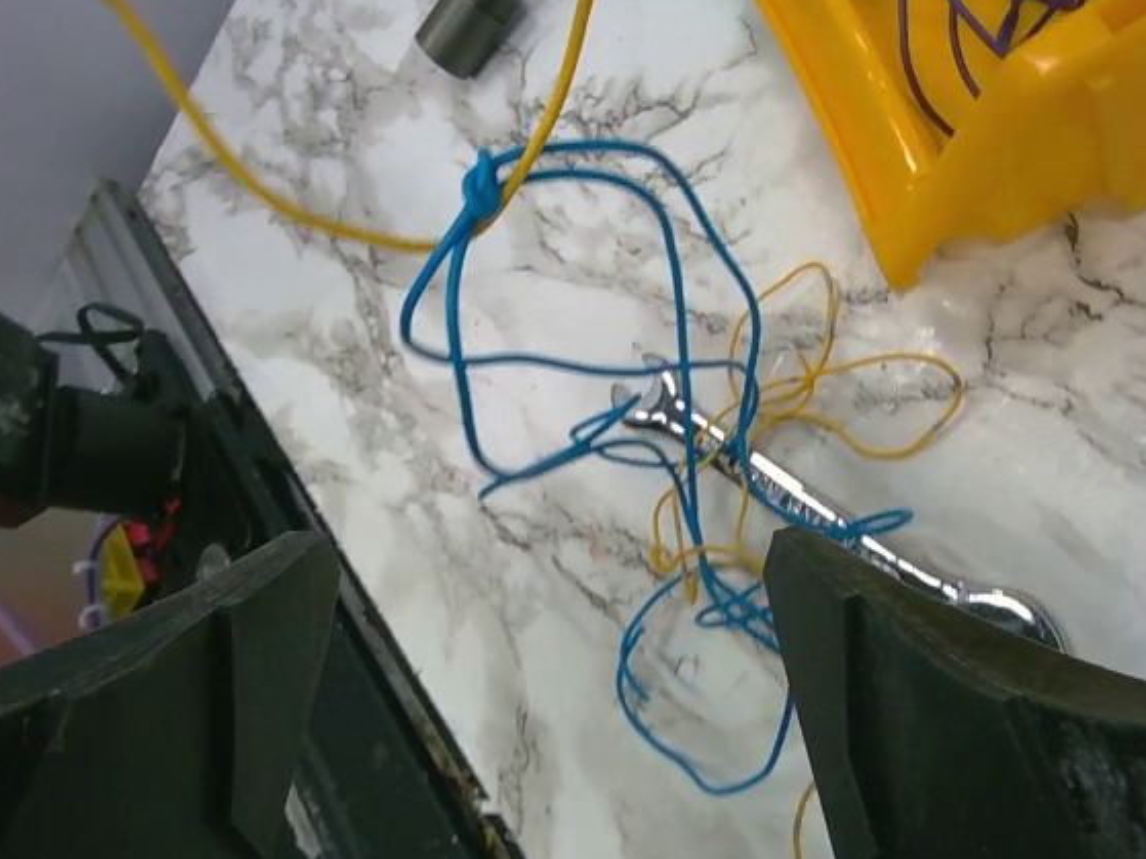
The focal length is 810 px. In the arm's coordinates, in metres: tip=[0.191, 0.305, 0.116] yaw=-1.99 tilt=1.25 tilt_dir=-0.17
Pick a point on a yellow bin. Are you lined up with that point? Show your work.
Yellow bin: at (1083, 117)
Spot straight below the gripper: (775, 598)
Gap right in the image ~ 0.095 m
Gap up in the image ~ 0.075 m
Image right, in the arm's axes = (cos(yaw), sin(yaw)) = (cos(-1.99), sin(-1.99)) = (-0.407, -0.913)
Image up, in the arm's axes = (-sin(yaw), cos(yaw)) = (0.913, -0.407)
Move = gap right * image right + gap up * image up = 0.095 * (-0.407, -0.913) + 0.075 * (0.913, -0.407) = (0.030, -0.117) m
Goal = tip + move = (0.191, 0.305) + (0.030, -0.117) = (0.221, 0.188) m
Length of the move = sqrt(0.030**2 + (-0.117)**2) = 0.121 m
Lined up (within 0.02 m)? 0.121 >= 0.02, so no
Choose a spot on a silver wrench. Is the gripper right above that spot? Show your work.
Silver wrench: at (661, 411)
Spot straight below the gripper: (775, 598)
Gap right in the image ~ -0.032 m
Gap up in the image ~ 0.061 m
Image right, in the arm's axes = (cos(yaw), sin(yaw)) = (cos(-1.99), sin(-1.99)) = (-0.407, -0.913)
Image up, in the arm's axes = (-sin(yaw), cos(yaw)) = (0.913, -0.407)
Move = gap right * image right + gap up * image up = -0.032 * (-0.407, -0.913) + 0.061 * (0.913, -0.407) = (0.069, 0.004) m
Goal = tip + move = (0.191, 0.305) + (0.069, 0.004) = (0.260, 0.309) m
Length of the move = sqrt(0.069**2 + 0.004**2) = 0.069 m
Lined up (within 0.02 m)? 0.069 >= 0.02, so no
